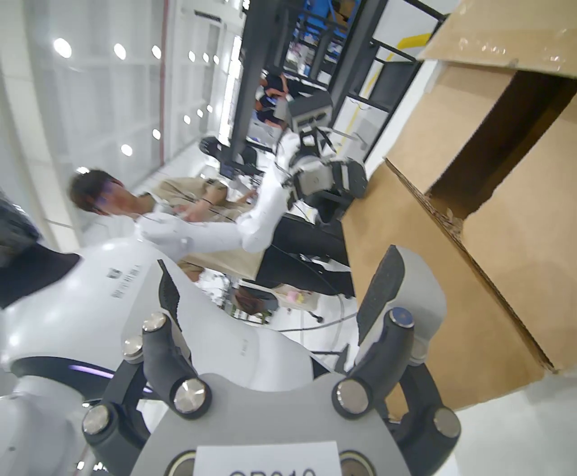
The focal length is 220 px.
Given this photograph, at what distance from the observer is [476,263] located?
15.5cm

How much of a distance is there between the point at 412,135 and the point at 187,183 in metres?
0.947

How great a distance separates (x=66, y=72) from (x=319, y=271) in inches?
178.62

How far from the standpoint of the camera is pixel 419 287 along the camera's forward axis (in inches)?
3.04

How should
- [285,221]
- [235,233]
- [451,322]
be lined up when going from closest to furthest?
[451,322]
[235,233]
[285,221]

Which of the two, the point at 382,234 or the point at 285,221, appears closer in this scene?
the point at 382,234

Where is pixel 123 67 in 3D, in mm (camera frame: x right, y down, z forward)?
(-2972, -3060, 3534)

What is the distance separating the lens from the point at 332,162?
359 mm

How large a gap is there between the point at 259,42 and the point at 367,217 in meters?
0.792

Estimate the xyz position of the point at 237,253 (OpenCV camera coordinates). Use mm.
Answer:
(-215, 70, 910)

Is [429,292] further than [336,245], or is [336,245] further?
[336,245]

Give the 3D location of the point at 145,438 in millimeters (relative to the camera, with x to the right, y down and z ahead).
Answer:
(-43, 59, 60)

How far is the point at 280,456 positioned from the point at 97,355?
39.5 centimetres

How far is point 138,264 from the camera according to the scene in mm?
394

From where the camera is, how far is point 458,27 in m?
0.206

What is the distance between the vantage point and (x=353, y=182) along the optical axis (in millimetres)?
331

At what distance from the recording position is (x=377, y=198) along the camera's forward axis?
0.298 meters

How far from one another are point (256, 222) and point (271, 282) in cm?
49.7

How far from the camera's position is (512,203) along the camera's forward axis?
0.453ft

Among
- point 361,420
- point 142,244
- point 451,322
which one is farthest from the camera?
point 142,244

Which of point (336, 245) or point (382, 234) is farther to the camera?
point (336, 245)

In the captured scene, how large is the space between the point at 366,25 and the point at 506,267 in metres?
0.846

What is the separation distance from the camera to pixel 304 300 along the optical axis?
1303 mm
